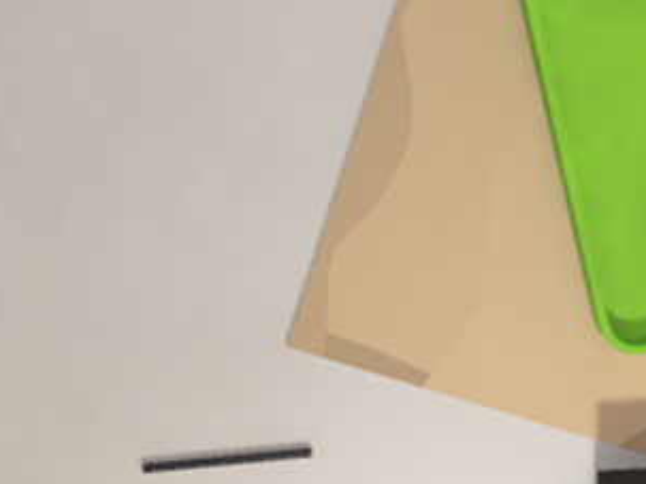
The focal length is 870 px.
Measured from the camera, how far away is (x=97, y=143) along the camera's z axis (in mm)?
368

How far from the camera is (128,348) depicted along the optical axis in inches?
15.29

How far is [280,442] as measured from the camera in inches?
15.61

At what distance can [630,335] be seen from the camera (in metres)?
0.374

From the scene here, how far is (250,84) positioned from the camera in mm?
360

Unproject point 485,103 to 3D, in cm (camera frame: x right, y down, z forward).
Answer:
(6.6, -5.7, 35.6)

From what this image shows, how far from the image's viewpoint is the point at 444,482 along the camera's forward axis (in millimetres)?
399

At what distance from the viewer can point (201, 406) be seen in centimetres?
39.4

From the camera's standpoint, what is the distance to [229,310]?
38.3 cm

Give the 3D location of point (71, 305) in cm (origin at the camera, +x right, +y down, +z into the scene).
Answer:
(-11.0, 2.8, 38.5)

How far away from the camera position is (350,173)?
1.197ft
